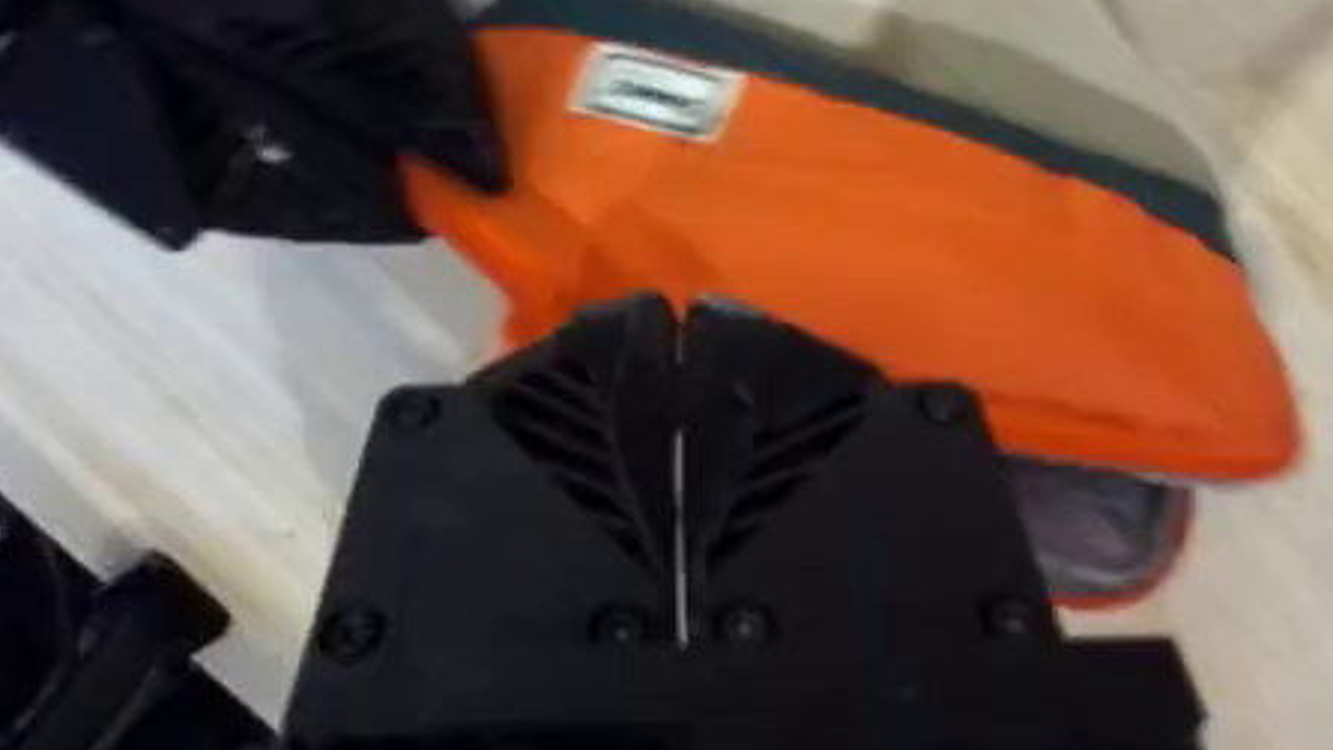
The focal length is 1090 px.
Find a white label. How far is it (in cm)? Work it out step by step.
Location: (653, 94)
Edge pixels: (584, 75), (732, 110)
Size in pixels = sqrt((732 - 584)**2 + (110 - 75)**2) = 152 px
Physical size ~ 3.8 cm
Distance = focal length * physical size / size in pixels = 1090 * 3.8 / 152 = 27.2 cm
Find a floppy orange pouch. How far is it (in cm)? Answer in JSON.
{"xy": [739, 171], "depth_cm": 25.6}
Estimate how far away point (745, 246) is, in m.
0.24
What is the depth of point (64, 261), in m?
0.39
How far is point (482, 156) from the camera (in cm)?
24.2
